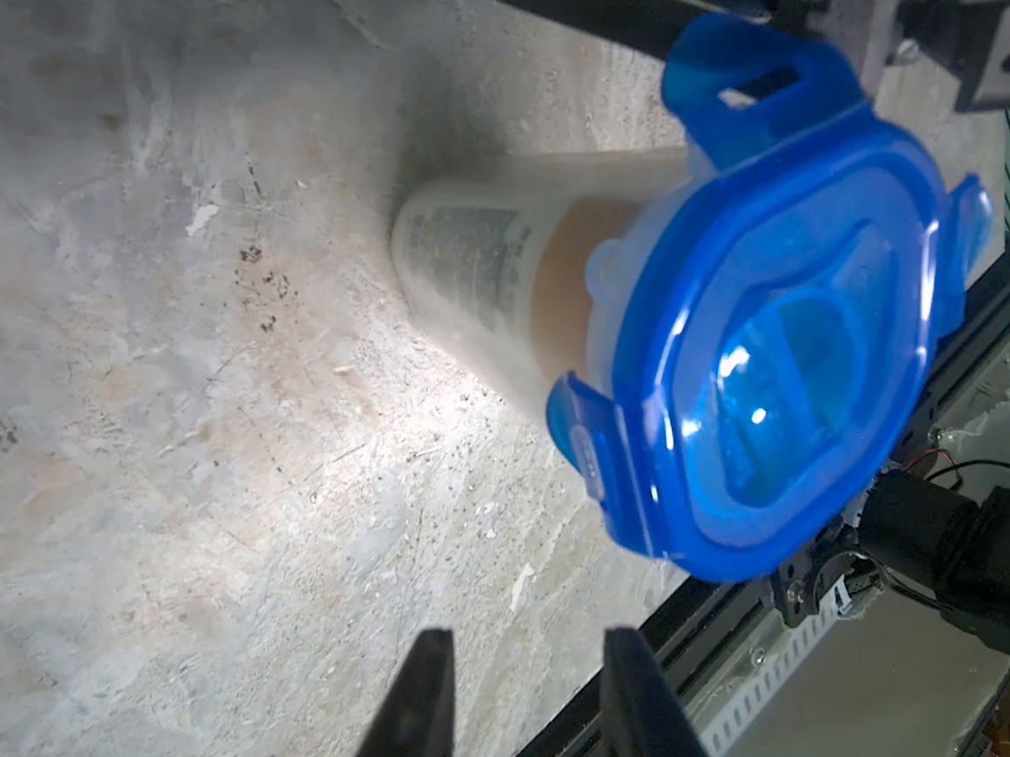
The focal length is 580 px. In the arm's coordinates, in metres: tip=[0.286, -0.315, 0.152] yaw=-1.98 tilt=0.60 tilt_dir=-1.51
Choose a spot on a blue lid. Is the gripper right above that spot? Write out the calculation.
Blue lid: pixel (801, 287)
Where the gripper would land: (322, 394)
Offset right in the image ≈ 0.052 m
Offset up in the image ≈ 0.053 m
Image right, in the arm's axes = (cos(yaw), sin(yaw)) = (cos(-1.98), sin(-1.98)) = (-0.398, -0.917)
Image up, in the arm's axes = (-sin(yaw), cos(yaw)) = (0.917, -0.398)
Move = offset right × image right + offset up × image up = 0.052 × (-0.398, -0.917) + 0.053 × (0.917, -0.398) = (0.028, -0.069) m
Goal = tip + move = (0.286, -0.315) + (0.028, -0.069) = (0.314, -0.384) m
Distance to move = √(0.028² + (-0.069)²) = 0.074 m
Lined up (within 0.02 m)? 0.074 ≥ 0.02, so no
